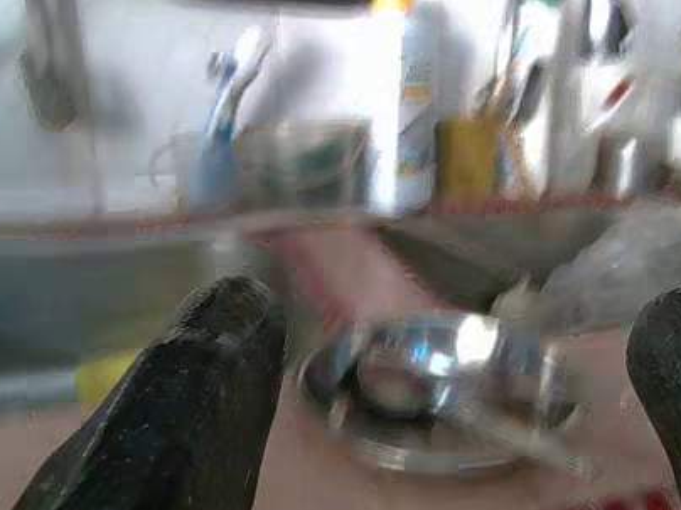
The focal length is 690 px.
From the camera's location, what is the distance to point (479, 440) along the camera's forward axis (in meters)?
0.304

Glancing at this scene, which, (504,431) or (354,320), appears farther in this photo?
(354,320)

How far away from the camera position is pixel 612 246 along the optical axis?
0.766 metres

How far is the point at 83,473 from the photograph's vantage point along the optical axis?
6.2cm

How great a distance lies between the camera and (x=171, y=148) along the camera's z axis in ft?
2.307

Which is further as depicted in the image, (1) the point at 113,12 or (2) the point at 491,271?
(2) the point at 491,271

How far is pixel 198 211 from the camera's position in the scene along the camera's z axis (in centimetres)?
71.1

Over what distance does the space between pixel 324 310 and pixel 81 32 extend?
394mm

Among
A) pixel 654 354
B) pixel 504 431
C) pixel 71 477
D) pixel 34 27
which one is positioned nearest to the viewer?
pixel 71 477

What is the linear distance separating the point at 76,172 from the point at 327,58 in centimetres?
29.1

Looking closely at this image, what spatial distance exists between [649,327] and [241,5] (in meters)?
0.696

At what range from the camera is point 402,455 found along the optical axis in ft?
0.992

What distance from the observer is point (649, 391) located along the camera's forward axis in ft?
0.315

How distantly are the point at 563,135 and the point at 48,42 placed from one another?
55.8 centimetres

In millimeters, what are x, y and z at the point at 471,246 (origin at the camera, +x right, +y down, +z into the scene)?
(150, -10, 773)

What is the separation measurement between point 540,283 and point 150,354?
30.87 inches

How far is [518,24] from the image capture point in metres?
0.764

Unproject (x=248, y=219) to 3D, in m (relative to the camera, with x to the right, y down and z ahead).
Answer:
(-0.092, -0.036, 0.697)

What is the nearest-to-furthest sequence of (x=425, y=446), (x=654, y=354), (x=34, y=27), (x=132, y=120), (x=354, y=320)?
(x=654, y=354) → (x=425, y=446) → (x=354, y=320) → (x=34, y=27) → (x=132, y=120)

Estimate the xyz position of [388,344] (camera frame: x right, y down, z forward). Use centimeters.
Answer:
(2.7, 5.1, 38.7)

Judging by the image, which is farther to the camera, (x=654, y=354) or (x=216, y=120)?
(x=216, y=120)

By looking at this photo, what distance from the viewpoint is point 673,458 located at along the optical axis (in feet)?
0.291

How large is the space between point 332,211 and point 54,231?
268mm
